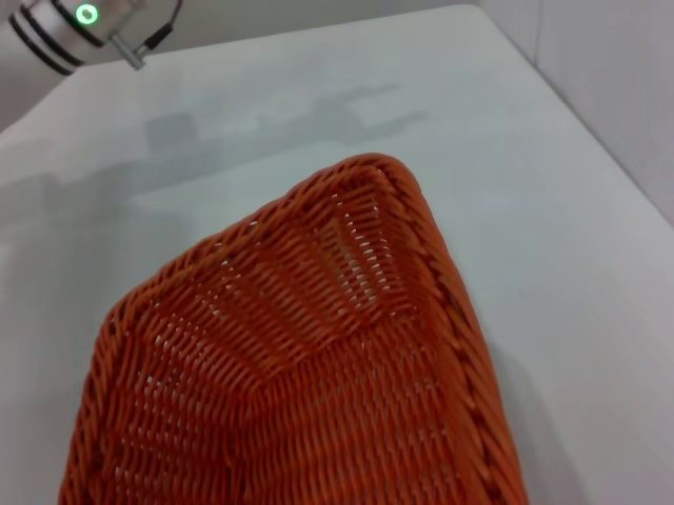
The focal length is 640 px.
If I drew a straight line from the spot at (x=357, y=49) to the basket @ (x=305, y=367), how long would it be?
0.440 m

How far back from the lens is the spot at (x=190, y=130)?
0.643 m

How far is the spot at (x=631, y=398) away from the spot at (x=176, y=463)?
0.260 m

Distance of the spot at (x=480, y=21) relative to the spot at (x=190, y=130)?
0.364 m

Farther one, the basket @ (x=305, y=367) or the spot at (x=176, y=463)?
The basket @ (x=305, y=367)

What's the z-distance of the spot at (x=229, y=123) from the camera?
0.645 m

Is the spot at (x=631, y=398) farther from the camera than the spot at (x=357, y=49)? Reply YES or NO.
NO

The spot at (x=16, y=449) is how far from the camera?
0.399 m

